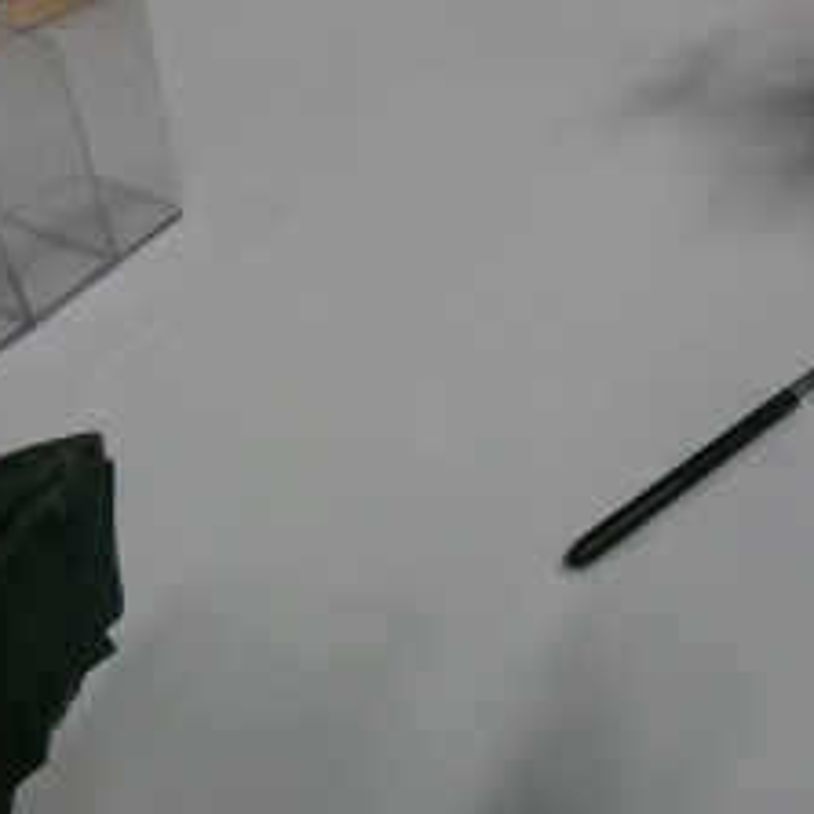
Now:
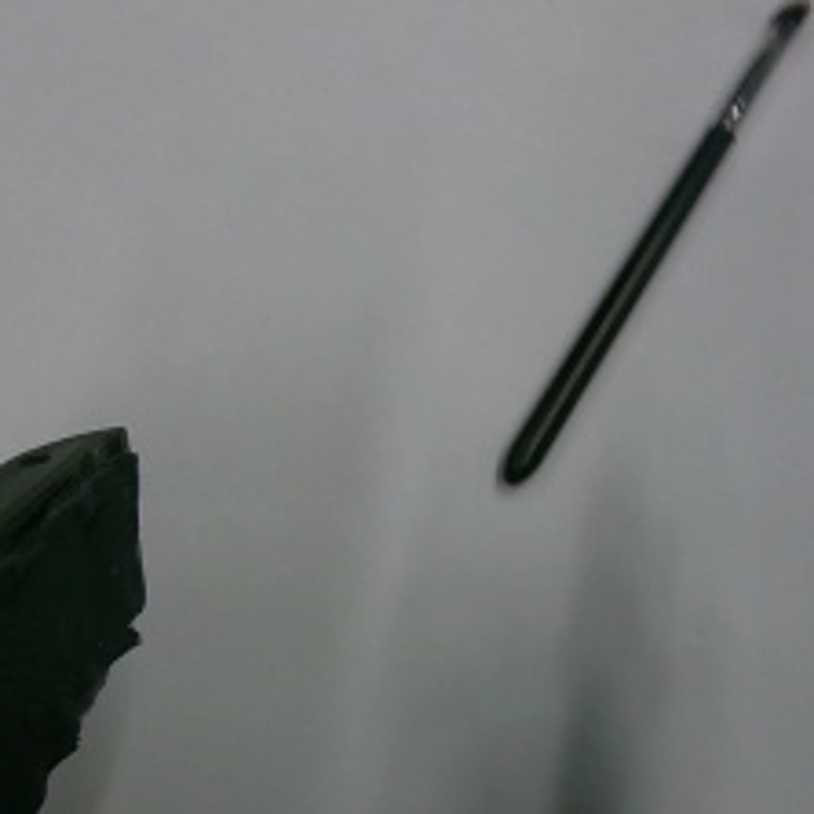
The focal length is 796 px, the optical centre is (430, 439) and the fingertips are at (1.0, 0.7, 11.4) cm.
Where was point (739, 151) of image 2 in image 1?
[801, 414]
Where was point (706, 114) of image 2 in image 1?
[781, 386]
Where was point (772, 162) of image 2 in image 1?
out of view
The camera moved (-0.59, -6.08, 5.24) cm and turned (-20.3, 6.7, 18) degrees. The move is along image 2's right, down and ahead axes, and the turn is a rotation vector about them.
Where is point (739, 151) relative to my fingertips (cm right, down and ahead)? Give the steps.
Same point in image 1: (801, 414)
Lens distortion: small
Corrected for the turn = (801, 414) rotated by (20.3, -6.7, -18) degrees = (652, 18)
Disparity in y = 18 - 151 = -133 px
Pixels from centre = 18 - 439 = -421 px
Depth = (focal length * move down - pixels from centre * move ahead) / disparity = (796 * (-6.08) - (-421) * 5.24) / (-133) = (-4839.68 - (-2206.04)) / (-133) = -2633.64 / (-133) = 19.8 cm
Right of the camera = (x - centre x) * depth / focal length = (739 - 430) * 19.8 / 796 = 7.7 cm
Down from the camera = (y - centre y) * depth / focal length = (151 - 439) * 19.8 / 796 = -7.2 cm
Offset = (right, down, depth) - fingertips = (7.7, -7.2, 19.8) - (1.0, 0.7, 11.4) = (6.7, -7.9, 8.4) cm
Would the fingertips close on that exact spot? no
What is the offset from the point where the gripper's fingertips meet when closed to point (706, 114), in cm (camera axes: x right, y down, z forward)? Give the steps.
Same point in image 1: (781, 386)
Lens distortion: small
Corrected for the turn = (781, 386) rotated by (20.3, -6.7, -18) degrees = (627, -8)
Disparity in y = -8 - 114 = -122 px
Pixels from centre = -8 - 439 = -447 px
Depth = (focal length * move down - pixels from centre * move ahead) / disparity = (796 * (-6.08) - (-447) * 5.24) / (-122) = (-4839.68 - (-2342.28)) / (-122) = -2497.4 / (-122) = 20.5 cm
Right of the camera = (x - centre x) * depth / focal length = (706 - 430) * 20.5 / 796 = 7.1 cm
Down from the camera = (y - centre y) * depth / focal length = (114 - 439) * 20.5 / 796 = -8.4 cm
Offset = (right, down, depth) - fingertips = (7.1, -8.4, 20.5) - (1.0, 0.7, 11.4) = (6.1, -9.1, 9.1) cm
Would the fingertips close on that exact spot? no
